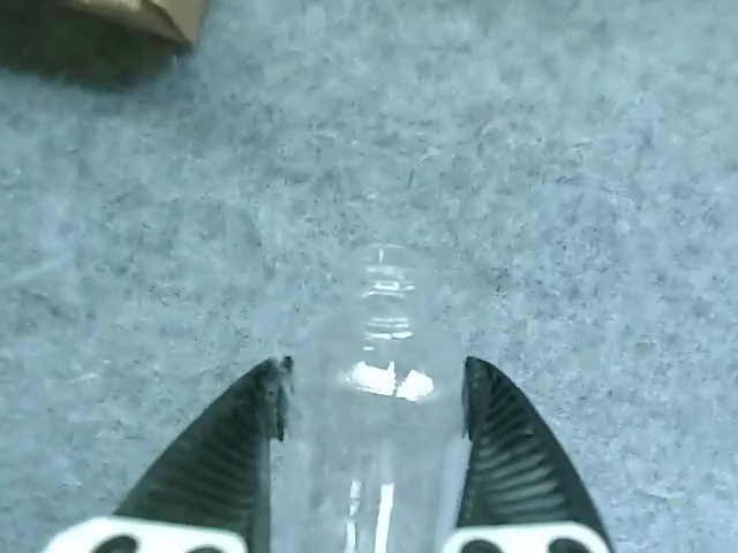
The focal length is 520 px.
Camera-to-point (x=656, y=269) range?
0.197 m
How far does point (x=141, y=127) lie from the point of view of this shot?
0.181 m
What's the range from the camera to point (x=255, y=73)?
0.181 m
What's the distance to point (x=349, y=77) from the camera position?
0.182 m
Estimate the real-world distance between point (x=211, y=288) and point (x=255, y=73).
0.078 m
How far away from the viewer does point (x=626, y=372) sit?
0.201 m
